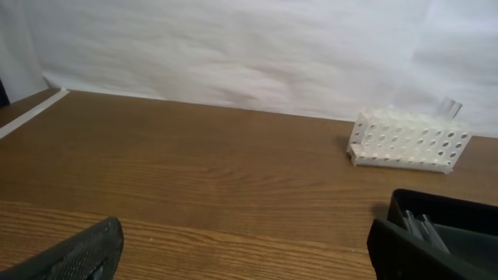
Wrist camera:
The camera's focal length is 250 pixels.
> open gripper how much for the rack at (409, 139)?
Roughly 98 millimetres.
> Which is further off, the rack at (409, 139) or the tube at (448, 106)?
It would be the tube.
